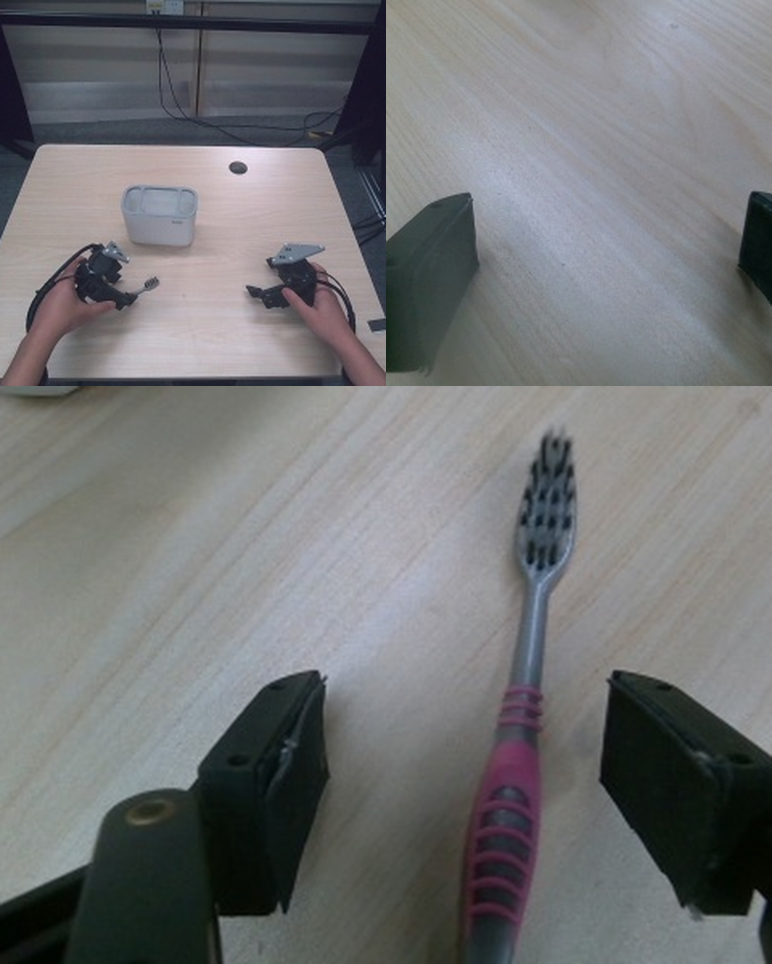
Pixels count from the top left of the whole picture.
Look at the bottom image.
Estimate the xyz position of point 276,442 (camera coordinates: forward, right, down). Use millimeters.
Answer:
(128, -26, -56)

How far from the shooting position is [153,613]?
0.392 feet

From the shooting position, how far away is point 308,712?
8.5 centimetres

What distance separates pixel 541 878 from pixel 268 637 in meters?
0.080

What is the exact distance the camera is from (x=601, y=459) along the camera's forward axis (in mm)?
131

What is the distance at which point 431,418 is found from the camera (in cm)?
13.1

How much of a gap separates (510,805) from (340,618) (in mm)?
56

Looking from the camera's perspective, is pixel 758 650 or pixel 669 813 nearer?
pixel 669 813

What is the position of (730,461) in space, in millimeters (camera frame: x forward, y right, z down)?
(132, 91, -56)

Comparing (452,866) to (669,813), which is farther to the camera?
(452,866)

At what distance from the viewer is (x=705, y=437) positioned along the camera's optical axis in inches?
5.24

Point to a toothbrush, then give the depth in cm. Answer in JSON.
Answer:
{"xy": [522, 748], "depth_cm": 10.6}

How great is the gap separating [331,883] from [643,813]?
0.210 feet

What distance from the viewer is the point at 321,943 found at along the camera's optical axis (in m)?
0.109

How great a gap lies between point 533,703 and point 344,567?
0.053 m

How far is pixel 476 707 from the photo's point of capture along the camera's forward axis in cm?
11.8

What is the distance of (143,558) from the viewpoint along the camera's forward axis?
0.122 meters
